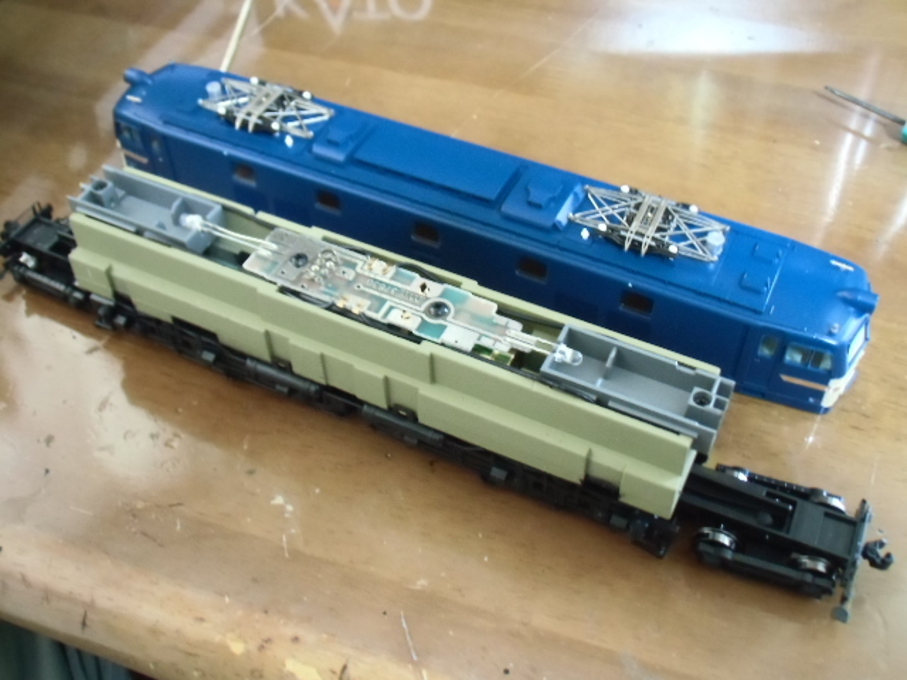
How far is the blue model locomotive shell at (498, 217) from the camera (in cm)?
28.9
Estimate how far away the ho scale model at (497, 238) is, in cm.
28.9
